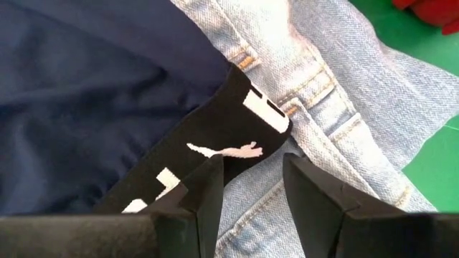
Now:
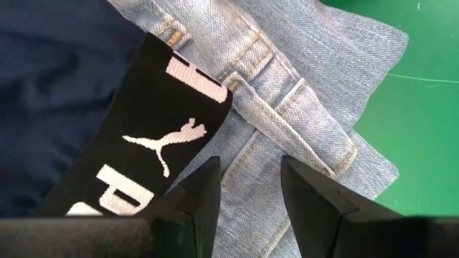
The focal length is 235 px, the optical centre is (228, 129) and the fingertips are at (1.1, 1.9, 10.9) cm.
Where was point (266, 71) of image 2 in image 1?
[325, 101]
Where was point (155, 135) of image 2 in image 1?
[216, 146]
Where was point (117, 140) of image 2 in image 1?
[181, 146]
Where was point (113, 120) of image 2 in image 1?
[181, 129]
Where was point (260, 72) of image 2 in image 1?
[320, 101]
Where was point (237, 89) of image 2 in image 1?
[294, 114]
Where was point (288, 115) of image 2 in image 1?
[343, 143]
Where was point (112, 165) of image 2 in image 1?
[172, 168]
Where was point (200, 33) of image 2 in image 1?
[269, 59]
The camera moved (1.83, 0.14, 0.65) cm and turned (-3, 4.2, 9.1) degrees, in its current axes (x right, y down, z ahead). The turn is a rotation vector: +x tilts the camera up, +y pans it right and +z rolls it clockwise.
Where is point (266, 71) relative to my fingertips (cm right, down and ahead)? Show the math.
In image 1: (325, 101)
Lens distortion: small
Without the rotation = (325, 101) rotated by (3, -4.2, -9.1) degrees = (300, 76)
Disparity in x = 300 - 266 = 34 px
Pixels from centre = 300 - 228 = 72 px
Depth = (focal length · move right - pixels from centre · move ahead) / disparity = (235 · 1.83 - 72 · 0.65) / 34 = (430.05 - 46.8) / 34 = 383.25 / 34 = 11.3 cm
Right of the camera = (x - centre x) · depth / focal length = (266 - 228) · 11.3 / 235 = 1.8 cm
Down from the camera = (y - centre y) · depth / focal length = (71 - 129) · 11.3 / 235 = -2.8 cm
From the fingertips = (right, down, depth) - fingertips = (1.8, -2.8, 11.3) - (1.1, 1.9, 10.9) = (0.7, -4.7, 0.4) cm
Would closing now pinch that exact spot? no
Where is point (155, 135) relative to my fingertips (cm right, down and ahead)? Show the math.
In image 1: (216, 146)
Lens distortion: small
Without the rotation = (216, 146) rotated by (3, -4.2, -9.1) degrees = (201, 137)
Disparity in x = 201 - 155 = 46 px
Pixels from centre = 201 - 228 = -27 px
Depth = (focal length · move right - pixels from centre · move ahead) / disparity = (235 · 1.83 - (-27) · 0.65) / 46 = (430.05 - (-17.55)) / 46 = 447.6 / 46 = 9.7 cm
Right of the camera = (x - centre x) · depth / focal length = (155 - 228) · 9.7 / 235 = -3.0 cm
Down from the camera = (y - centre y) · depth / focal length = (135 - 129) · 9.7 / 235 = 0.2 cm
From the fingertips = (right, down, depth) - fingertips = (-3.0, 0.2, 9.7) - (1.1, 1.9, 10.9) = (-4.1, -1.7, -1.2) cm
Would closing now pinch that exact spot? no
